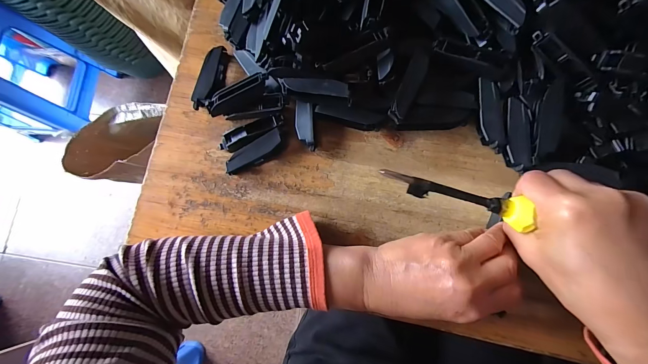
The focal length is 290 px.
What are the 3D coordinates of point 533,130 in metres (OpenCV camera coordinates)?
(0.194, -0.048, 0.264)

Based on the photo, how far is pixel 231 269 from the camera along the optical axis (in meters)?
0.23

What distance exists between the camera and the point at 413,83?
266 millimetres

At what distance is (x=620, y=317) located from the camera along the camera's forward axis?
0.16 meters

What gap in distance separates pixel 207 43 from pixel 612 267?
401 mm

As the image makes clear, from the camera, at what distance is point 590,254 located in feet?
0.54

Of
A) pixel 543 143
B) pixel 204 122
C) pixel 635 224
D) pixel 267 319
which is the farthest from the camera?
pixel 267 319

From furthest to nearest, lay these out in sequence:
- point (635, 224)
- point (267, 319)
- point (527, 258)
1. point (267, 319)
2. point (527, 258)
3. point (635, 224)

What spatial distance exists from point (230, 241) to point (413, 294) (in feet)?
0.51

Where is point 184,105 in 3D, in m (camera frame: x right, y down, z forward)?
(-0.159, -0.087, 0.325)

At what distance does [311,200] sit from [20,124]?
149.8 centimetres

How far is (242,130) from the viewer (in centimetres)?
29.7

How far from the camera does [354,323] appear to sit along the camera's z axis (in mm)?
403

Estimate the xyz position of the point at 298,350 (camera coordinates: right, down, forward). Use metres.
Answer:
(-0.038, 0.253, 0.429)

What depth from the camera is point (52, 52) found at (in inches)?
47.08

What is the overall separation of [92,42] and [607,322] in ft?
4.32

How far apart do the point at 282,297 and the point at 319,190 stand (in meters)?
0.11

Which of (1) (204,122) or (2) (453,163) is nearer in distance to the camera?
(2) (453,163)

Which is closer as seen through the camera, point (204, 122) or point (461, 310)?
point (461, 310)

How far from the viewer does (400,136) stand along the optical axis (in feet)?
0.96

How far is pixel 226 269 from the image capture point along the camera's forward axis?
22.9 cm

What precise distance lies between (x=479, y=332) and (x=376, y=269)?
121 mm
